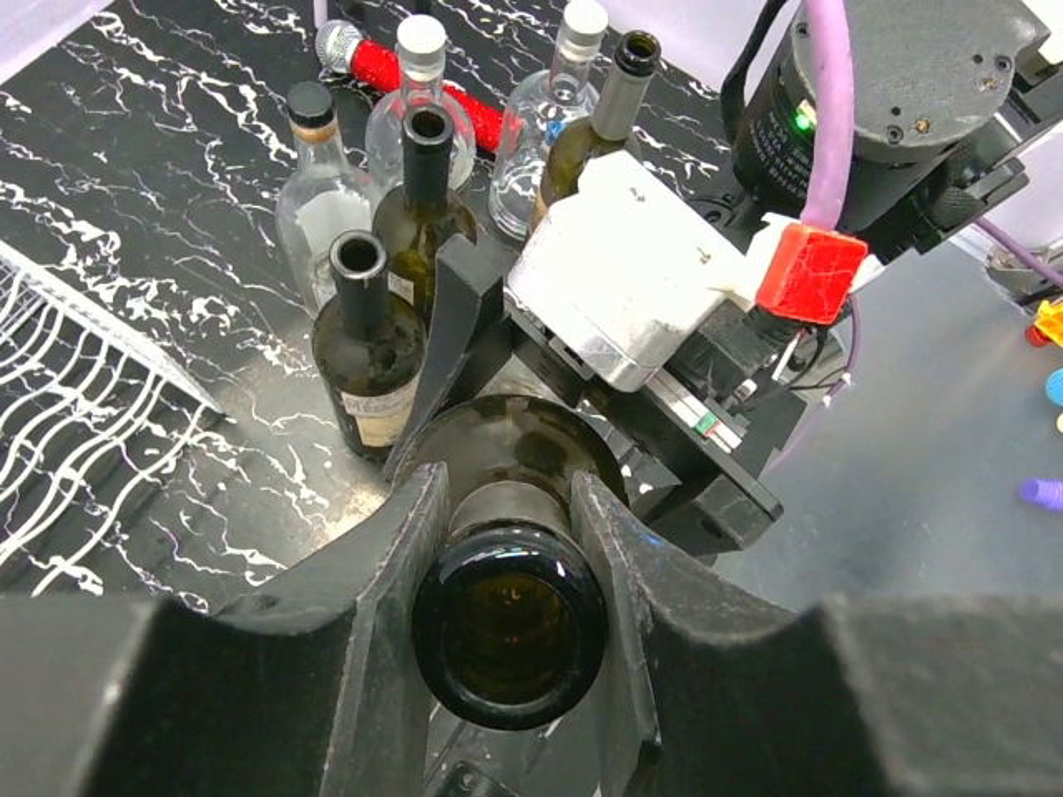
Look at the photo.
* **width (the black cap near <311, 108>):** 2.7 centimetres.
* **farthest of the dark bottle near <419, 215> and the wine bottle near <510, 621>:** The dark bottle.
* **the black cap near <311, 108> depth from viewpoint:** 39.3 centimetres.
